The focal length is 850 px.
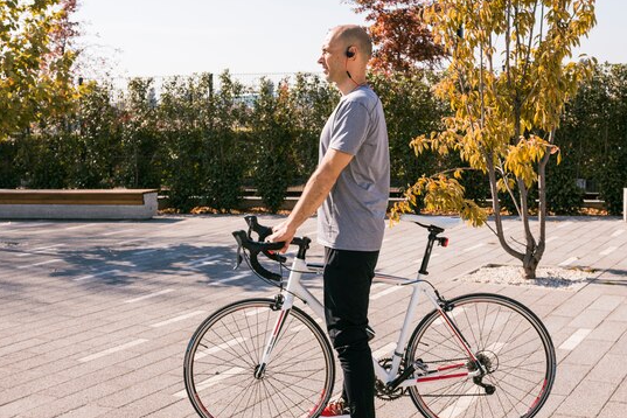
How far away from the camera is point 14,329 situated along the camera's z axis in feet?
23.6

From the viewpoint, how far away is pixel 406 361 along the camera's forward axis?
436cm

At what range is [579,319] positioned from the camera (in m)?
7.18

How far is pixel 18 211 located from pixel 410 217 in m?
14.6

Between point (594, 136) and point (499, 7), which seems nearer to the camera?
point (499, 7)

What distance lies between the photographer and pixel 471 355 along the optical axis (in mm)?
4392

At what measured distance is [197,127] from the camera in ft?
59.2

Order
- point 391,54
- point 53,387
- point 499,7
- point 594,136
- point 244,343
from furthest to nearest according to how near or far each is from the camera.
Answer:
point 391,54 → point 594,136 → point 499,7 → point 53,387 → point 244,343

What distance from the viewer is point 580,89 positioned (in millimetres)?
15802

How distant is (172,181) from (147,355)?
1195 centimetres

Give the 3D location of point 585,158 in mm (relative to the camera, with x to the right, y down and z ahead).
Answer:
(5152, -962, 16033)

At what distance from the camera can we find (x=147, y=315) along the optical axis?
25.1 ft

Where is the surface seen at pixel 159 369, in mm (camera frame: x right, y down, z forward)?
(-1067, 1111, 5865)

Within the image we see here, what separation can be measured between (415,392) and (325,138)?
1.47m

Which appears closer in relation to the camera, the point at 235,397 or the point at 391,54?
the point at 235,397

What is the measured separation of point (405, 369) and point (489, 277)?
501cm

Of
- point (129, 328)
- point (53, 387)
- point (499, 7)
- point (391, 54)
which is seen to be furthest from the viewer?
point (391, 54)

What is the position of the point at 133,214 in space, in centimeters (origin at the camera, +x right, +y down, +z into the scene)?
(-349, 10, 1649)

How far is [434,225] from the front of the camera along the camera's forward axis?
4279 millimetres

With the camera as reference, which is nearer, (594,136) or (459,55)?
(459,55)

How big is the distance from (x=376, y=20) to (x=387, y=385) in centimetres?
2384

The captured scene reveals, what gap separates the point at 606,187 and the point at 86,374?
12221mm

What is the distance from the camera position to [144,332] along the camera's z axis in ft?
23.0
